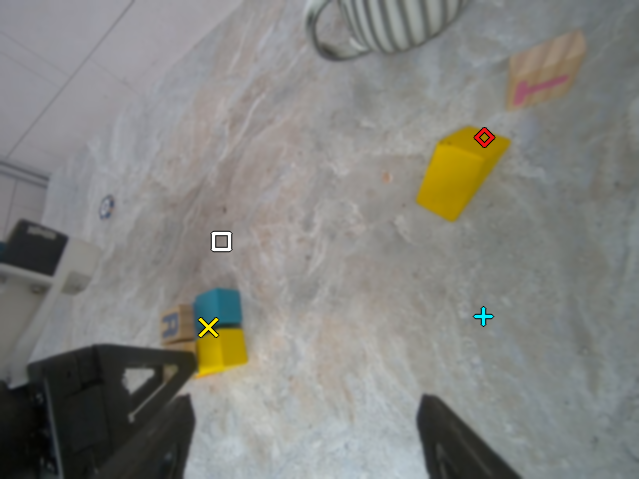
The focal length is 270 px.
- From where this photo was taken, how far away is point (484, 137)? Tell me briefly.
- The distance from the camera to point (484, 137) is 18.3 cm.
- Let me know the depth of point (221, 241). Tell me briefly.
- In camera coordinates, point (221, 241) has a depth of 28.9 cm.
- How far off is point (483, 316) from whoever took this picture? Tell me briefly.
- From the viewpoint of this photo, point (483, 316) is 16.6 cm away.
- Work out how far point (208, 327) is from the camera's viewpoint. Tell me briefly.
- Point (208, 327) has a depth from the camera of 23.5 cm.
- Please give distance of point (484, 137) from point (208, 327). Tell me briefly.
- Measured point to point, point (484, 137) and point (208, 327) are 25.2 cm apart.
